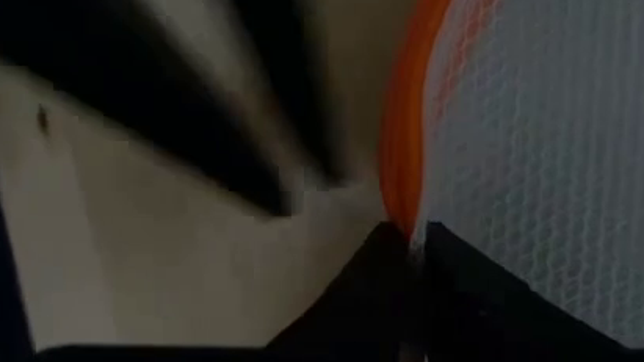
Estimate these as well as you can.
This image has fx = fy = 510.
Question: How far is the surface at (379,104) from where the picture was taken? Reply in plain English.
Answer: The distance from the camera to the surface at (379,104) is 0.124 meters.

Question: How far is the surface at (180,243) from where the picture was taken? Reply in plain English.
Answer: The distance from the camera to the surface at (180,243) is 0.145 meters.

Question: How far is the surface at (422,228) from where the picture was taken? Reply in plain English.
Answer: The distance from the camera to the surface at (422,228) is 0.101 meters.

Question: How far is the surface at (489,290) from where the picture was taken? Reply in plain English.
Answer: The distance from the camera to the surface at (489,290) is 0.072 meters.

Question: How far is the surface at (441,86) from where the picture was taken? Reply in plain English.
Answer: The distance from the camera to the surface at (441,86) is 0.124 meters.

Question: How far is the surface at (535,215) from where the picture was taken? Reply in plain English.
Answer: The distance from the camera to the surface at (535,215) is 0.120 meters.

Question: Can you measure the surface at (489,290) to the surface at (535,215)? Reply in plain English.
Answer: As the crow flies, the surface at (489,290) to the surface at (535,215) is 0.056 meters.

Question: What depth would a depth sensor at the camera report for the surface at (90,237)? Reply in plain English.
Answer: The surface at (90,237) sits 0.156 meters from the camera.

